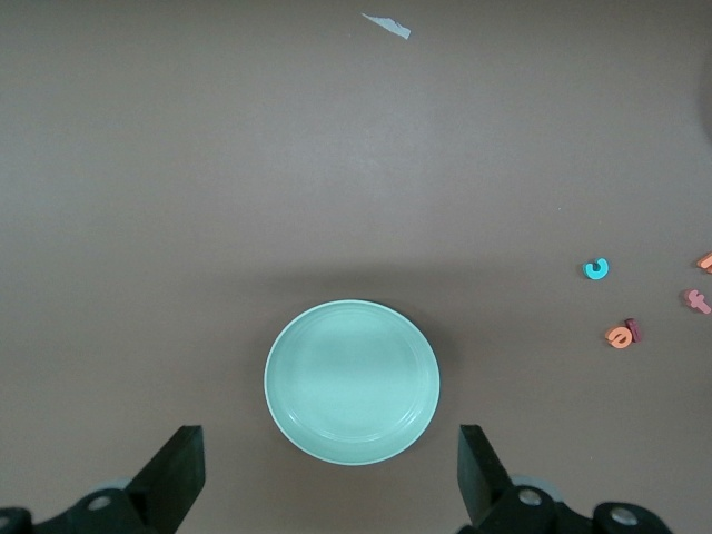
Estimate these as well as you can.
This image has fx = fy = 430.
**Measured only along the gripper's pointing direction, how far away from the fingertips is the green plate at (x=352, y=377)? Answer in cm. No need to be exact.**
33 cm.

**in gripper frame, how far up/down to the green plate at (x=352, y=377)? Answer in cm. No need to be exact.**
Down: 9 cm.

